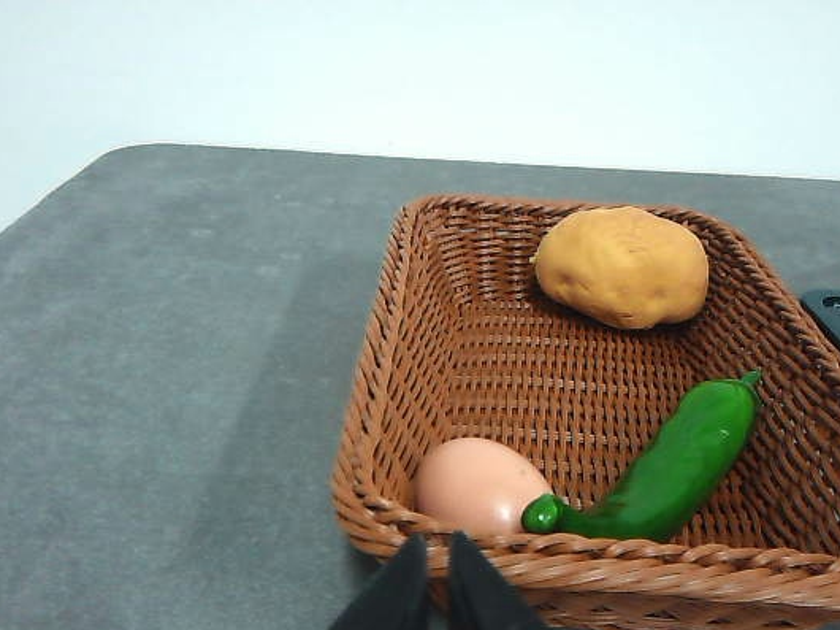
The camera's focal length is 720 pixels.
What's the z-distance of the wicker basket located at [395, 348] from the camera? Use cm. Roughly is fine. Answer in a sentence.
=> The wicker basket located at [395, 348] sits about 28 cm away.
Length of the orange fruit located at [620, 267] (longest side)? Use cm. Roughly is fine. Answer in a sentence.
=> That's around 9 cm.
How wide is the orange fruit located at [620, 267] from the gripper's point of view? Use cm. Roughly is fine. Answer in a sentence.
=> It's about 6 cm across.
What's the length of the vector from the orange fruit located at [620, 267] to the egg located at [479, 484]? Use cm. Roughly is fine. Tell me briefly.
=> About 18 cm, straight-line.
